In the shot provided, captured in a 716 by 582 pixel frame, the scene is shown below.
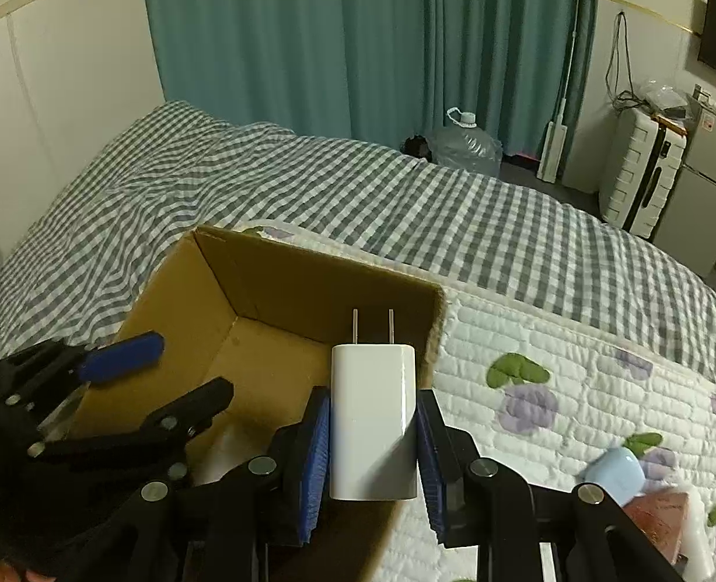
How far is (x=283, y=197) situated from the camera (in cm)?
41.0

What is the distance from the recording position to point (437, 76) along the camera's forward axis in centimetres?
182.6

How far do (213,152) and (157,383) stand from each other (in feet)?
1.329

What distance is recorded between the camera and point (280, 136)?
59.0cm

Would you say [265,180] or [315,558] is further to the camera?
[265,180]

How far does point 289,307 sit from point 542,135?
81.31 inches

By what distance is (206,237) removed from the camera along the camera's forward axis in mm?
244

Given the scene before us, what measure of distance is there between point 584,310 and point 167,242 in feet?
1.371

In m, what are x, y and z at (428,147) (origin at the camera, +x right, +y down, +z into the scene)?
(0.310, -0.649, 1.516)

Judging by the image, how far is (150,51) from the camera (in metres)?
0.616

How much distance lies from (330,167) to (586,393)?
1.326ft

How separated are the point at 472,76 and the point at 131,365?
2.176 meters

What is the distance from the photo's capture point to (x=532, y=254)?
1.065 feet

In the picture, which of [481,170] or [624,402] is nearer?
[624,402]

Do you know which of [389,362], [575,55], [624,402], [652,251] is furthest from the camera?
[575,55]

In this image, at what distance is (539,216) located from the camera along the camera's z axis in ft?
1.228

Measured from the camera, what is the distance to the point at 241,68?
0.954 meters

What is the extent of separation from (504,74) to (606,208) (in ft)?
3.062

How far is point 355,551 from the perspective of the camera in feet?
0.634

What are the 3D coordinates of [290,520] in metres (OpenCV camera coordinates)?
(-0.014, 0.046, 0.061)

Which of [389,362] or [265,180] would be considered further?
[265,180]

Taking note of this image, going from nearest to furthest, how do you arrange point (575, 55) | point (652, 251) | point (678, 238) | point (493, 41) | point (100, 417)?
point (100, 417), point (652, 251), point (678, 238), point (575, 55), point (493, 41)

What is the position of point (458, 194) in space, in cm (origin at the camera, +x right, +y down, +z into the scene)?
(11.9, -11.6, 40.5)
